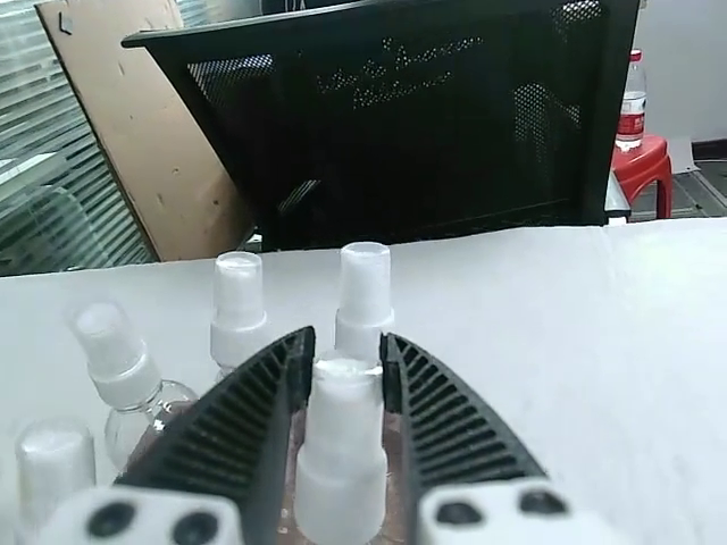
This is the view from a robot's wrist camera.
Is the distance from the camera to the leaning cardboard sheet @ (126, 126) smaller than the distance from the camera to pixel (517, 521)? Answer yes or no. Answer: no
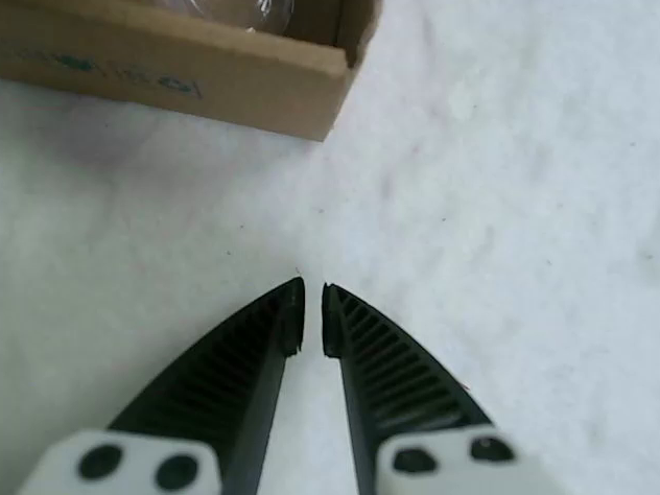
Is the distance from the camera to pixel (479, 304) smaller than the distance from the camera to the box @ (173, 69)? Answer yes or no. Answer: no
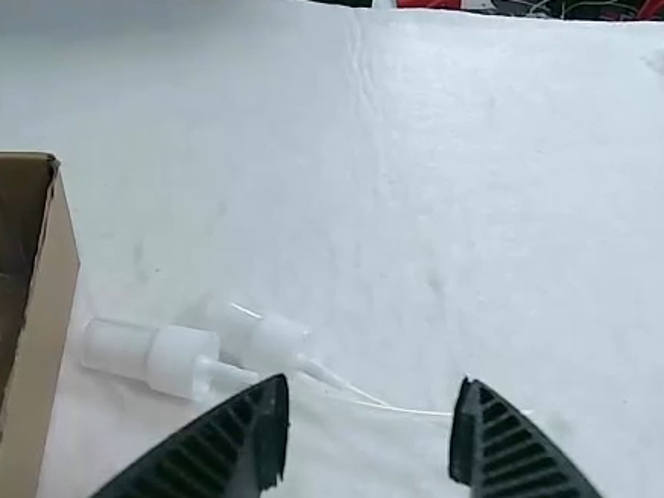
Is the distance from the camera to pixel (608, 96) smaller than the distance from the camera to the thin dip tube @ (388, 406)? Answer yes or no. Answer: no
